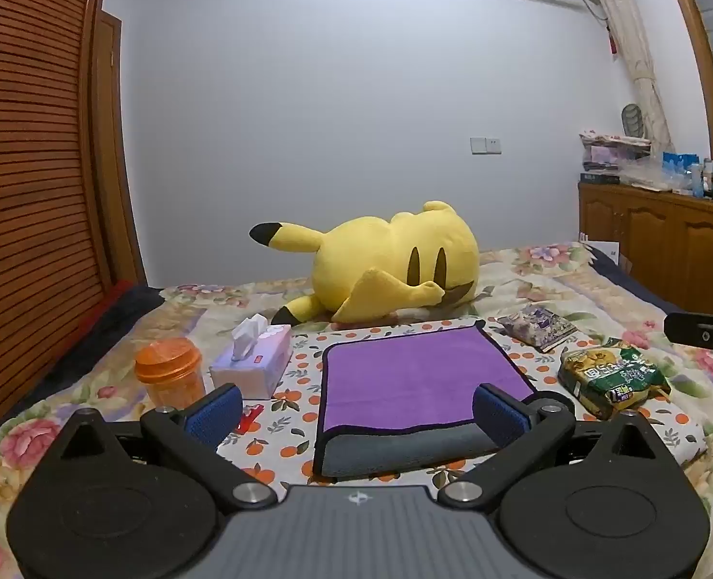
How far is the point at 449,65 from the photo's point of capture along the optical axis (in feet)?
5.19

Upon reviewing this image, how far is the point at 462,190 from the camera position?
5.854 feet

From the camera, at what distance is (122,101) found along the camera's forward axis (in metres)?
1.54

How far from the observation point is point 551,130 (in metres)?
1.67

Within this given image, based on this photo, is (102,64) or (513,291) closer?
(513,291)

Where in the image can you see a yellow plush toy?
(386, 264)

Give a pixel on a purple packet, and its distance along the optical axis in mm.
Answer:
(537,327), 569 mm

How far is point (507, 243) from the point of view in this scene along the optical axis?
6.134 feet

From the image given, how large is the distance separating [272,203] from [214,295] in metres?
0.89

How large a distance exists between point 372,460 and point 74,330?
2.589 ft

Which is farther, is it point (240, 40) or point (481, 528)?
point (240, 40)

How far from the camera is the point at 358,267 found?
750mm

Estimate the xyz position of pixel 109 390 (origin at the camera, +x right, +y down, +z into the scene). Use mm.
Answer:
(-442, 176, 511)

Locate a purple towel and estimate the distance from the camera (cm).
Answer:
[405,380], 50.8 cm

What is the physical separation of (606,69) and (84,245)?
2.73m

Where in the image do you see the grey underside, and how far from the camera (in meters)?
(405, 450), 0.347 meters

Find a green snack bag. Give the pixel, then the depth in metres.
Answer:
[612, 377], 0.369 metres

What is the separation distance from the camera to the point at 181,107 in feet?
5.24

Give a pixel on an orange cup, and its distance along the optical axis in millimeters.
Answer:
(169, 373), 335 millimeters

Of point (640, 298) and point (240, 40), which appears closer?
point (640, 298)

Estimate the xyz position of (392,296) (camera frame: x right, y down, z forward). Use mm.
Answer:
(71, 14, 712)

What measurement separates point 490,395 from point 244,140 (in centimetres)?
186.5

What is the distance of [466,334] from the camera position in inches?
24.91
